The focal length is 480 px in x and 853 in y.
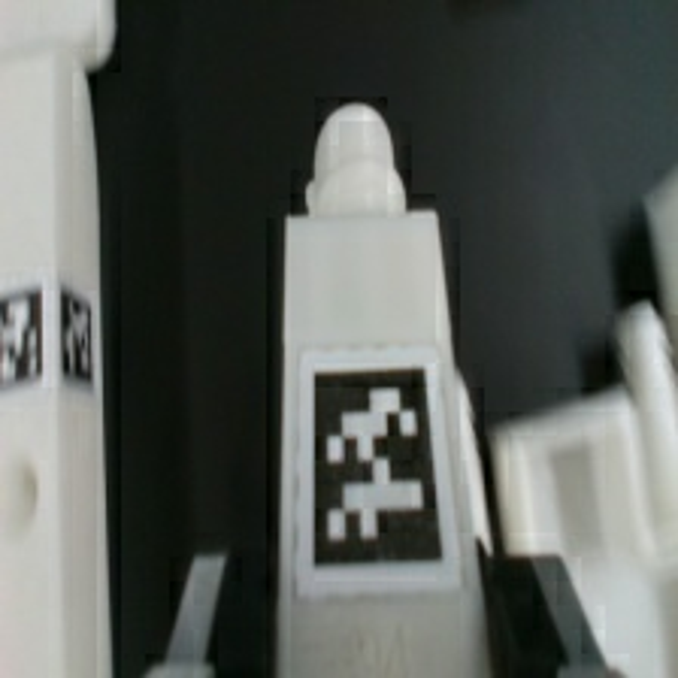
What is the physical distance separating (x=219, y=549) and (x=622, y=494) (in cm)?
14.5

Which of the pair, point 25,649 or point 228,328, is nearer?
point 25,649

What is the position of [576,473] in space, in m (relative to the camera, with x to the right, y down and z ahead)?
(0.083, 0.028, 0.171)

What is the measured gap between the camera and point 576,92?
0.624ft

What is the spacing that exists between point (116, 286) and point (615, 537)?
19.5 centimetres

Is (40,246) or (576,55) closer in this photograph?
(40,246)

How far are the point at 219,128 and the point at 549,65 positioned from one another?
0.443ft

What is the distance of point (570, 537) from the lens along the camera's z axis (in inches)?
6.65

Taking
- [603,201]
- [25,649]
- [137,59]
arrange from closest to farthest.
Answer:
[25,649]
[603,201]
[137,59]

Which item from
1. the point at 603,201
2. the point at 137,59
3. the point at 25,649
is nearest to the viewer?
the point at 25,649

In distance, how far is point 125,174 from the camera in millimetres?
199

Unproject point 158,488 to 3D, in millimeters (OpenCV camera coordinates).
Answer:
(-70, 33, 181)

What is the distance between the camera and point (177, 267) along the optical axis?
0.192 m

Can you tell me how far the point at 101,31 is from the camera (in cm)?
18.7

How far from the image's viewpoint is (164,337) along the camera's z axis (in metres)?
0.189

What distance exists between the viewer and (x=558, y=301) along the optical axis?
18.0 centimetres

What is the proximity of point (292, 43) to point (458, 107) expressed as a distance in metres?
0.071

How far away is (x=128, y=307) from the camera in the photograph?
0.191m

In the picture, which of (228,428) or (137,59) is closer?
(228,428)

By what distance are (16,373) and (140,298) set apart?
0.146ft

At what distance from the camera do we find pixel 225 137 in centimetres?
19.8

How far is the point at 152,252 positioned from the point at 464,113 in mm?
130

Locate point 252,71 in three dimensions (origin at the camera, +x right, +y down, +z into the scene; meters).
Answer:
(-0.038, -0.062, 0.202)
